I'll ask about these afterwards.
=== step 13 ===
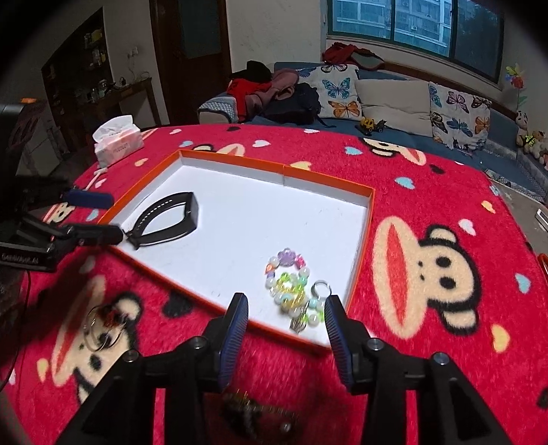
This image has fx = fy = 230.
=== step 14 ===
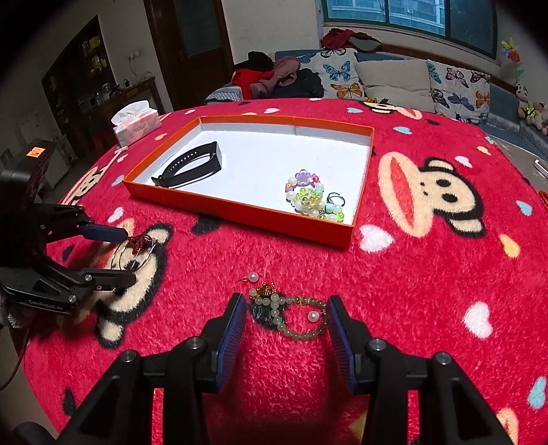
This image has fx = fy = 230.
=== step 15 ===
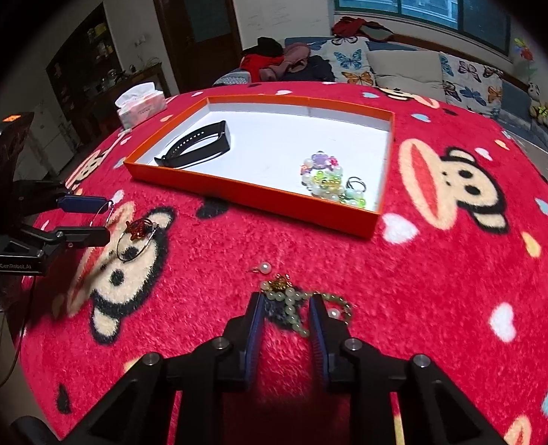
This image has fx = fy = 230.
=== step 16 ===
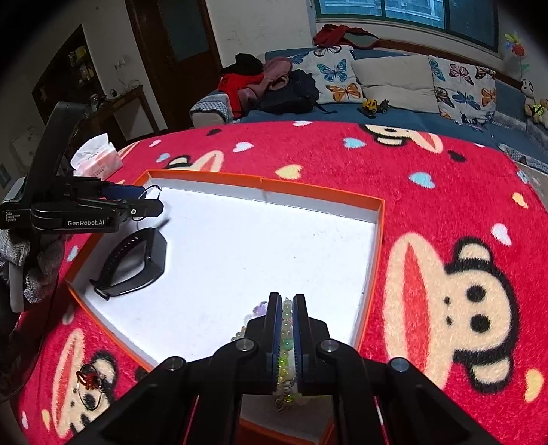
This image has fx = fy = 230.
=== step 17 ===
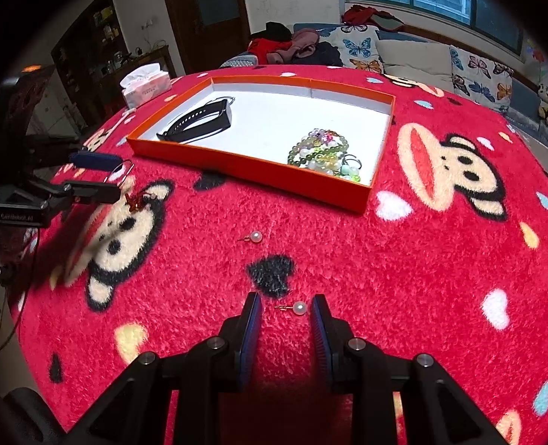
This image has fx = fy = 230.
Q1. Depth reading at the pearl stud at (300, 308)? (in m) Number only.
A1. 0.12

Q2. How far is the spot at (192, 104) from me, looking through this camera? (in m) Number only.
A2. 0.32

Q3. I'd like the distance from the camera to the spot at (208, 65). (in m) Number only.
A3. 2.04

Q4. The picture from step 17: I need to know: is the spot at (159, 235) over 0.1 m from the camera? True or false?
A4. True.

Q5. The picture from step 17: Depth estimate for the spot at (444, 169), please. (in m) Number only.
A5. 0.18

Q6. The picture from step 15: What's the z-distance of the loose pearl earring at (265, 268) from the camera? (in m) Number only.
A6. 0.15

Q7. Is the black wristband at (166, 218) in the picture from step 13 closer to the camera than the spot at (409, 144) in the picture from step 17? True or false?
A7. False.

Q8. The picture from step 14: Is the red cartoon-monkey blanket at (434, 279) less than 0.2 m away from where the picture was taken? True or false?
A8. True.

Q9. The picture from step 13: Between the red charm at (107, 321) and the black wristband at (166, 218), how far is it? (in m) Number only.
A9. 0.14

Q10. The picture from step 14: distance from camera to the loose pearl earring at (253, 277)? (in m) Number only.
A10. 0.17

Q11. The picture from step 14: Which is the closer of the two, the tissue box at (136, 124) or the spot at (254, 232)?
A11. spot at (254, 232)

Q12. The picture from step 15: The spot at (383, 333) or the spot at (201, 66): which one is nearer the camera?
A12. spot at (383, 333)

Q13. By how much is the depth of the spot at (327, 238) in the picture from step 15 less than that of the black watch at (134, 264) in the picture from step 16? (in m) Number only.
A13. 0.04

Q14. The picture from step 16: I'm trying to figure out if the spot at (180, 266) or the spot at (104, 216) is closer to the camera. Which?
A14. spot at (104, 216)

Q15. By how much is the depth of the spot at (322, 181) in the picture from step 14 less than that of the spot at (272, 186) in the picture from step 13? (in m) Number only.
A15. 0.06

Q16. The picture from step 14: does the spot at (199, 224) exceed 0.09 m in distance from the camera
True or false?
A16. True.

